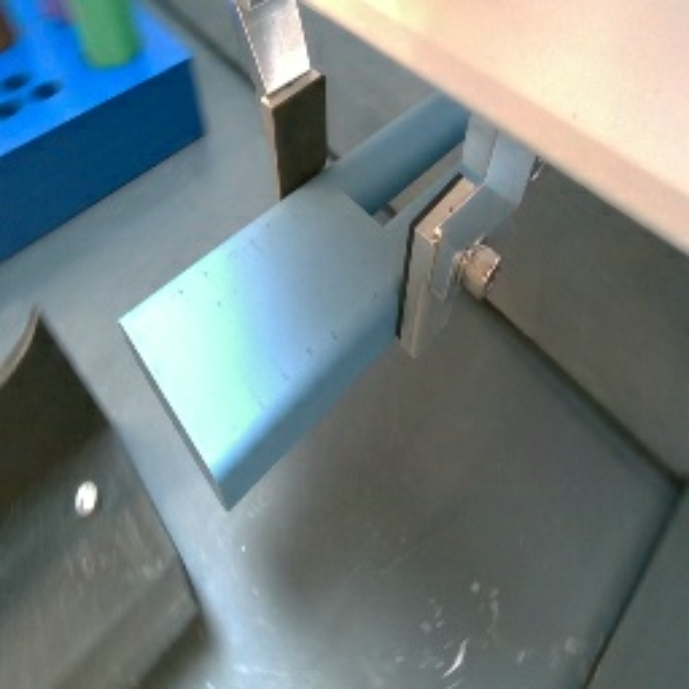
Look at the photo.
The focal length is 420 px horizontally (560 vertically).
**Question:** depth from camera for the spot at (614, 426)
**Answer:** 23.1 centimeters

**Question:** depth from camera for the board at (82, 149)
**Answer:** 28.8 centimeters

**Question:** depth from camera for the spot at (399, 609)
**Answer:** 19.1 centimeters

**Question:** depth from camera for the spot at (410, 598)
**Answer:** 19.3 centimeters

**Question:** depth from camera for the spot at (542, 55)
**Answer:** 6.2 centimeters

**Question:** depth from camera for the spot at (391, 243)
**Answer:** 13.3 centimeters

